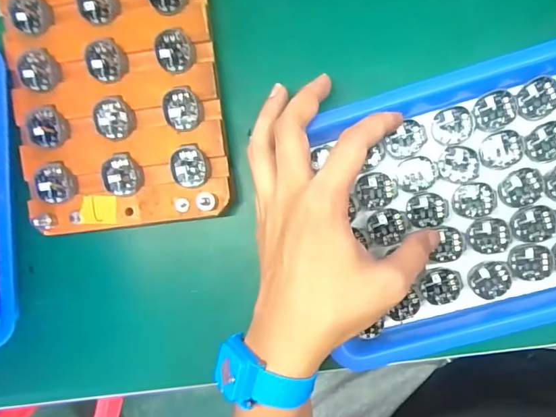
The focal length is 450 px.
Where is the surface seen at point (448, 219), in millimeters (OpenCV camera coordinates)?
(117, 8, 290)

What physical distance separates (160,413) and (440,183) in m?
1.18

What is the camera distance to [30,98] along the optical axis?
362 millimetres

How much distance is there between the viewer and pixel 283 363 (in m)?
0.25

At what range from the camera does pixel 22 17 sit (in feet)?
1.18

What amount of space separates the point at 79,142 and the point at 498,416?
1.172 feet

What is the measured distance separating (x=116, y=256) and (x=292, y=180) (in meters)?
0.29

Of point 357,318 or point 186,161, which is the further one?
point 186,161

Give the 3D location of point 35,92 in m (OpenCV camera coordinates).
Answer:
(-0.164, -0.080, 0.357)

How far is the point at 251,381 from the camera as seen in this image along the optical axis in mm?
252

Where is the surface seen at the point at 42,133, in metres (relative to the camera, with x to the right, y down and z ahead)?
(-0.159, -0.051, 0.353)

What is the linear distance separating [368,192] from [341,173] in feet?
0.19

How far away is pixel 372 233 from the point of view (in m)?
0.30

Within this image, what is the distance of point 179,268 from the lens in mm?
575

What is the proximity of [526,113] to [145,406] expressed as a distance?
1.23 metres

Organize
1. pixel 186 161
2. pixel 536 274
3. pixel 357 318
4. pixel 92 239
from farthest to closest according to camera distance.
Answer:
pixel 92 239
pixel 186 161
pixel 536 274
pixel 357 318

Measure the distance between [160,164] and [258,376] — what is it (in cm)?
16.4

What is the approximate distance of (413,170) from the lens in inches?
11.65

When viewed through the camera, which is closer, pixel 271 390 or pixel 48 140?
pixel 271 390

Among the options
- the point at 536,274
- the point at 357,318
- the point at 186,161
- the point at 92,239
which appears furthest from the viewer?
the point at 92,239

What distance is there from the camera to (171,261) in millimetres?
565

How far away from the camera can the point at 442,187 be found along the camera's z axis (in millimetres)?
292
